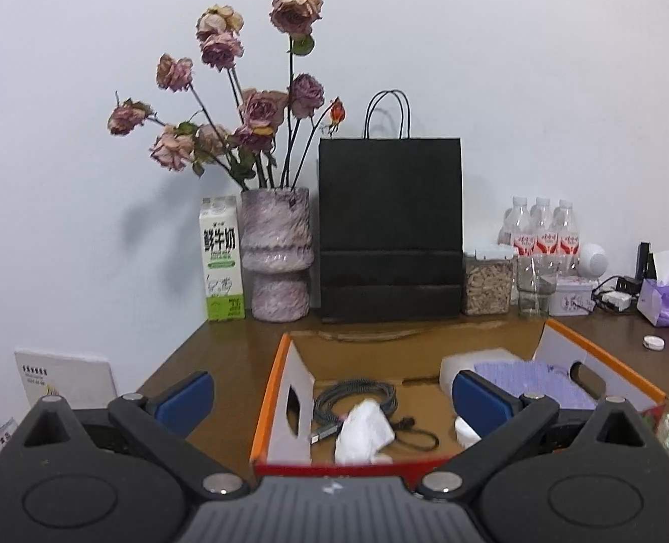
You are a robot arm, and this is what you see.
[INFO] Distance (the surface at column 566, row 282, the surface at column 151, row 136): 93.7 cm
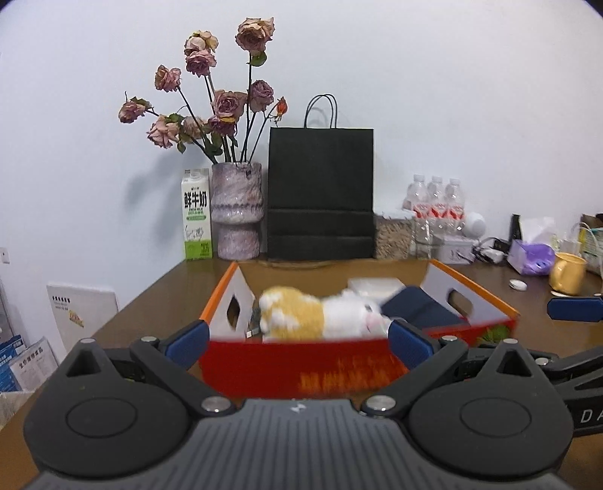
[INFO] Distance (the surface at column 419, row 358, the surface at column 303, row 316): 16.3 cm
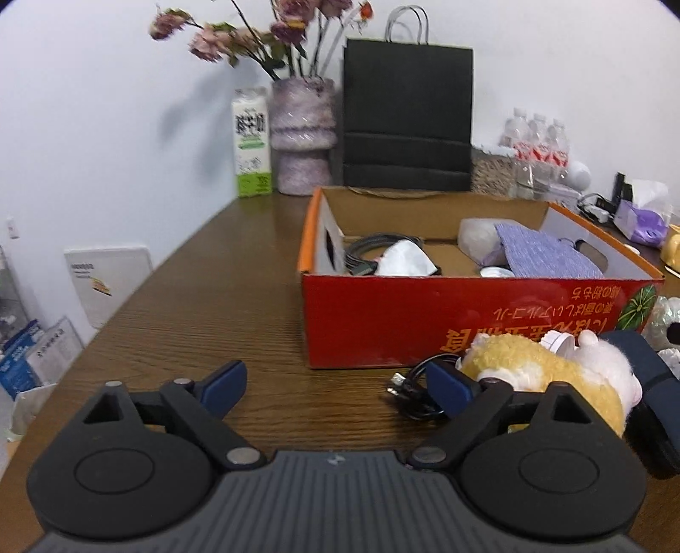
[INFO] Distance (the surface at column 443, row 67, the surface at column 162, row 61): 66.8 cm
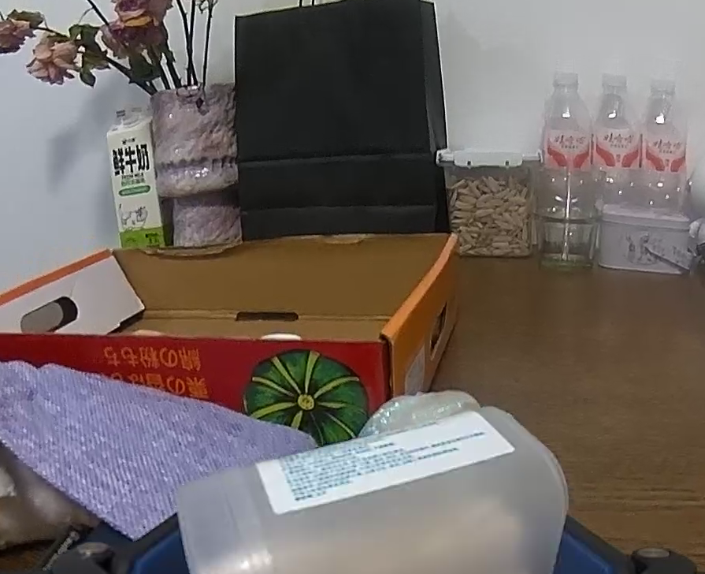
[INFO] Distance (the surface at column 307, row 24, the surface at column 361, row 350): 56.5 cm
